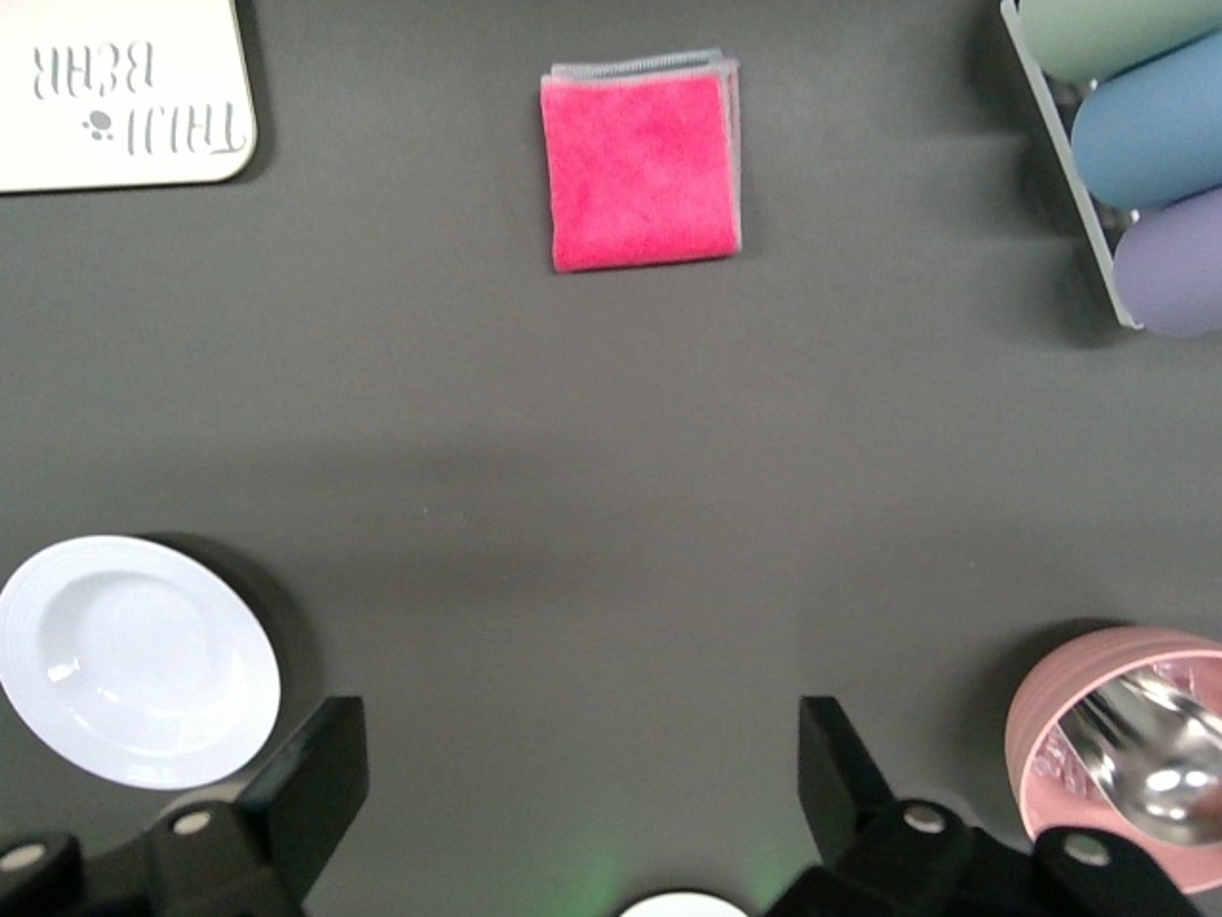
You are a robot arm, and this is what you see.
Q1. how wide the pink cloth near (642,132) is (centimeters)? Number only.
A1. 11.9

Q2. When you look at this picture and think about how far things are from the camera, which would you say is nearer, the pink cloth near (642,132) or the plate near (138,663)?
A2. pink cloth

Q3. Say how far the pink cloth near (642,132) is from the plate near (138,663). Answer in centimeters. Number only.
A3. 55.5

